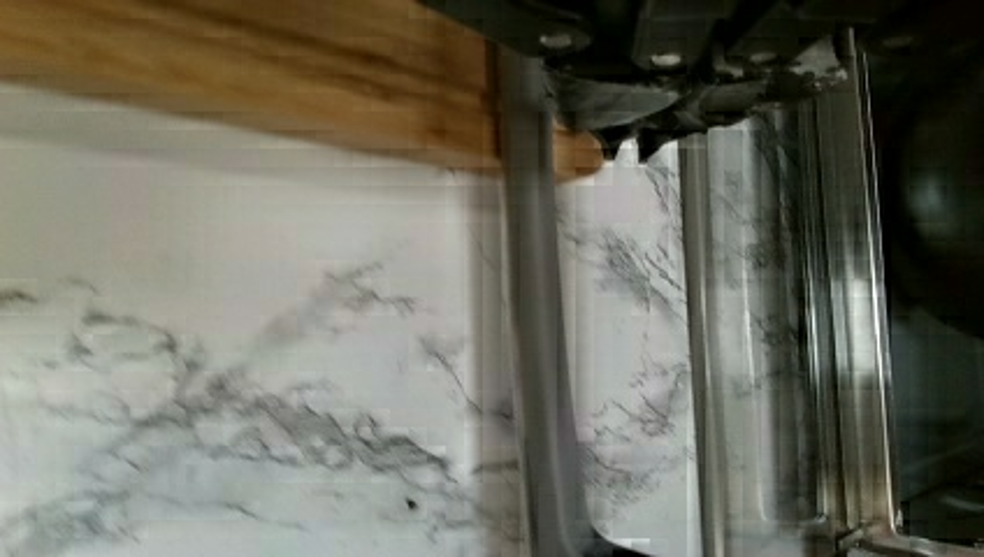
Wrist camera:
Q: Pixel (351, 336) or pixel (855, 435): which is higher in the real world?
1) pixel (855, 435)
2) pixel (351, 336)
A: 1
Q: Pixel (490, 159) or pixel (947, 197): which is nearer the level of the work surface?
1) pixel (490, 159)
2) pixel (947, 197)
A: 1
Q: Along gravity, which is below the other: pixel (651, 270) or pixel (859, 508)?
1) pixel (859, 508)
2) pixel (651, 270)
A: 2
